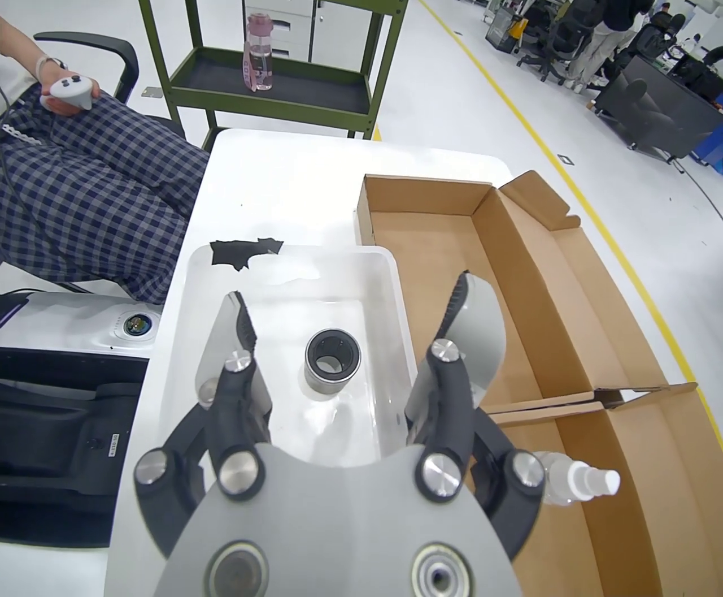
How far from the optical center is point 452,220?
0.45 m

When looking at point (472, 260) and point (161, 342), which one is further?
point (472, 260)

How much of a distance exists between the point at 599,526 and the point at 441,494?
36.5 cm

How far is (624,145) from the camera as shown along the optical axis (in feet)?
7.03

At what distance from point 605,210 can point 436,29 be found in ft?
9.45

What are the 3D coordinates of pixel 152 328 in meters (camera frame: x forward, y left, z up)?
(0.505, 0.389, -0.080)

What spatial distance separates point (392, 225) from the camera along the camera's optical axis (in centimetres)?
42.2

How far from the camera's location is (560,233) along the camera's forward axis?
49.9 cm

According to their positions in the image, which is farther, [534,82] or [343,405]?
[534,82]

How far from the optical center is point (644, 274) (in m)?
1.31

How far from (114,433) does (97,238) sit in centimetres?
37.2

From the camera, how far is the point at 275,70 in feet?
3.20

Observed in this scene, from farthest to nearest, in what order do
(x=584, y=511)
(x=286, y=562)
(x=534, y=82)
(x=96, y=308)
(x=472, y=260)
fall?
(x=534, y=82), (x=96, y=308), (x=472, y=260), (x=584, y=511), (x=286, y=562)

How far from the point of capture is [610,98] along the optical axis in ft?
7.21

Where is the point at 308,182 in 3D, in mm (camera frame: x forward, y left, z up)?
(452, 78, 176)

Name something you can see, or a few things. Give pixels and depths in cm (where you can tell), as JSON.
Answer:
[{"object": "white spray bottle", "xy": [571, 481], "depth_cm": 17.4}, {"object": "dark metal sleeve", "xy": [332, 362]}, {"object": "clear plastic tray", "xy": [390, 273]}]

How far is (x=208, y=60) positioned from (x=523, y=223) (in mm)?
1224

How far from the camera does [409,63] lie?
7.291 feet
